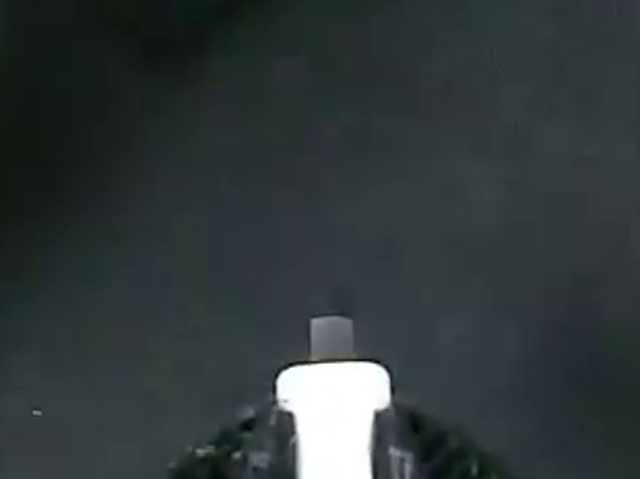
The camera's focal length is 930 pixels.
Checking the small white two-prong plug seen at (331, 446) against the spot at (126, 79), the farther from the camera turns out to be the spot at (126, 79).
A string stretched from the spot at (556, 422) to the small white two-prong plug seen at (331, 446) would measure 0.114 metres.
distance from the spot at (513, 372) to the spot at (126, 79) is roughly 0.110 metres
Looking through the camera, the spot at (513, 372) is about 0.221 metres away.
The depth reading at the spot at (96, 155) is 0.212 metres.
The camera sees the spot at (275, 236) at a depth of 0.215 metres.
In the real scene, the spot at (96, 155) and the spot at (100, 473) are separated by 0.078 metres, point to point.
